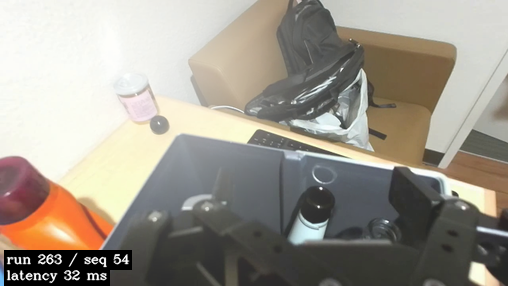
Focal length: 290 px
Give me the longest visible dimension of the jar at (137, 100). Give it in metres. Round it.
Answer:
0.13 meters
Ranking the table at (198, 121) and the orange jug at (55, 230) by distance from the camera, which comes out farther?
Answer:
The table
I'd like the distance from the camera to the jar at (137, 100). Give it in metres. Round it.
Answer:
0.74 meters
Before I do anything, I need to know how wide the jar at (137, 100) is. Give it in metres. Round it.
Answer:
0.08 meters
